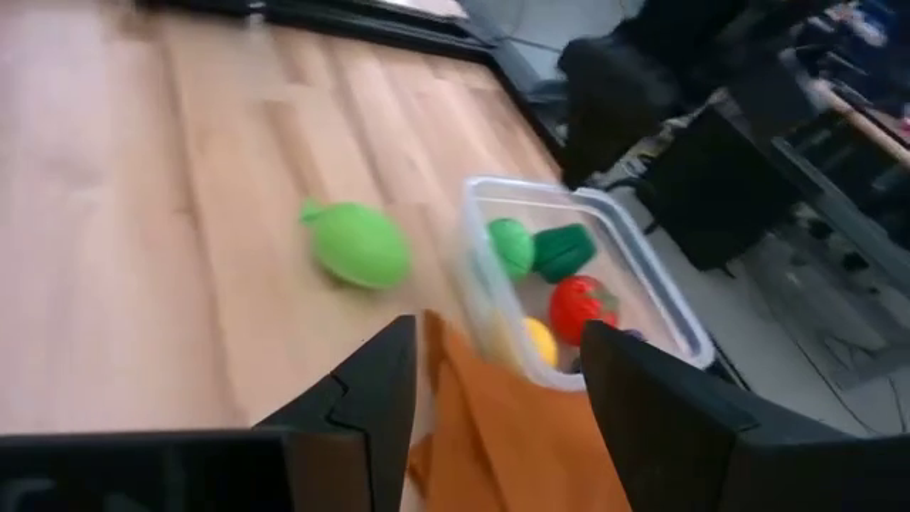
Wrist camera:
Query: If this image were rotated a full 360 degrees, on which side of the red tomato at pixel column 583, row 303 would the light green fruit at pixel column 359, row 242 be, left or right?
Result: Left.
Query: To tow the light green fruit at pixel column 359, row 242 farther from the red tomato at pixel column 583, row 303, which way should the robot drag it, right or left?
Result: Left.
